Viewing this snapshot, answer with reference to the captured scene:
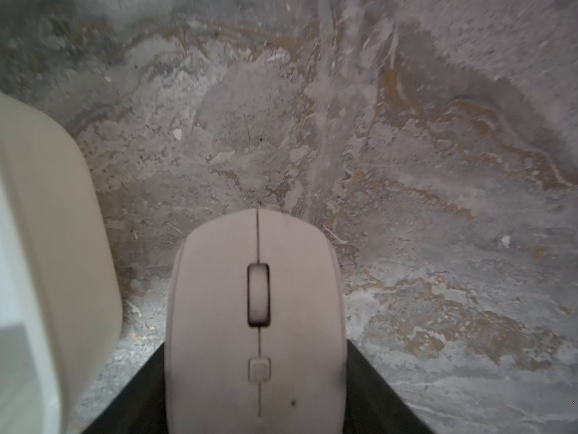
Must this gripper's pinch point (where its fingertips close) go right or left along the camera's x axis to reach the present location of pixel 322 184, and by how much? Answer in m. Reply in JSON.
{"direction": "right", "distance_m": 0.031}

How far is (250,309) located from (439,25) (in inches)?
6.70

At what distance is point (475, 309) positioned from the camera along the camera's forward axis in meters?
0.166

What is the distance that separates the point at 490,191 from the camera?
0.158 meters

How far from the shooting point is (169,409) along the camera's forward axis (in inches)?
2.56

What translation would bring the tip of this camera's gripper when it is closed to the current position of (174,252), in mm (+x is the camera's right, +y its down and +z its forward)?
(-56, -30, 40)

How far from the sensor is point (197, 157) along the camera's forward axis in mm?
132

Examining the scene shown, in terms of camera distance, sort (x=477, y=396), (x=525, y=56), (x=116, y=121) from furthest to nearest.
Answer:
(x=477, y=396)
(x=525, y=56)
(x=116, y=121)

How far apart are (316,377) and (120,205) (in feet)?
0.421

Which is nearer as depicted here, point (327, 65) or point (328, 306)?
point (328, 306)

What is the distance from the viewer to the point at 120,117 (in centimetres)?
12.3

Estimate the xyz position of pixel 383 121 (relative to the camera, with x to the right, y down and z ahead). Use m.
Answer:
(0.052, -0.050, 0.145)

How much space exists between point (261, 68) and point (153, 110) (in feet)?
0.208

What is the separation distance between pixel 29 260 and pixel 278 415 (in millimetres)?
88

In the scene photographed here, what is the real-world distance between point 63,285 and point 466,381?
0.741 ft

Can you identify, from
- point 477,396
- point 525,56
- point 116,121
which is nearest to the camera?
point 116,121

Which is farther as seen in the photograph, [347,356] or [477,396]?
[477,396]

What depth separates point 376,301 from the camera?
0.156 m

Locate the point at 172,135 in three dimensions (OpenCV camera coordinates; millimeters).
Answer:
(-66, -43, 129)

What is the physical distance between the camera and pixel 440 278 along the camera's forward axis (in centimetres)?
16.0

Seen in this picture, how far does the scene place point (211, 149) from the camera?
0.435 ft

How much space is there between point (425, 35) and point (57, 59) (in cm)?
20.2

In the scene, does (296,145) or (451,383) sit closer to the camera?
(296,145)

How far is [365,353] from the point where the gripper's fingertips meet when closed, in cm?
9.2

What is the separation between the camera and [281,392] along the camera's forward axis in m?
0.070

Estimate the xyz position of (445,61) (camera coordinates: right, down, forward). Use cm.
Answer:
(8.6, -8.0, 14.6)

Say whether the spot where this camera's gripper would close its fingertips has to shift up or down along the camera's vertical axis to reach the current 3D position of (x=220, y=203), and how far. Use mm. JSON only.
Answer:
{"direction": "up", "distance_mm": 57}
